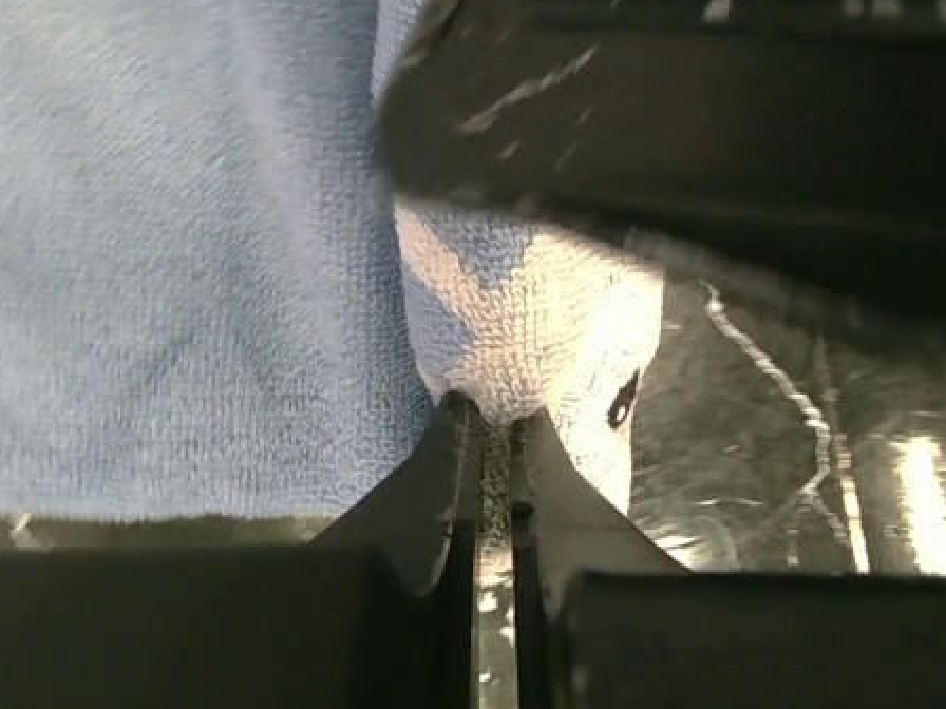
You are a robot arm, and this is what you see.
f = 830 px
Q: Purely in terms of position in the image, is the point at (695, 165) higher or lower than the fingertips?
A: The point at (695, 165) is higher in the image.
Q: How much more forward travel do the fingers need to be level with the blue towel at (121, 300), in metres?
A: About 0.021 metres, forward only.
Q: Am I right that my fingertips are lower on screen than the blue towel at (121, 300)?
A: Yes.
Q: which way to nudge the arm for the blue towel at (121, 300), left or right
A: Going by the photo, left.
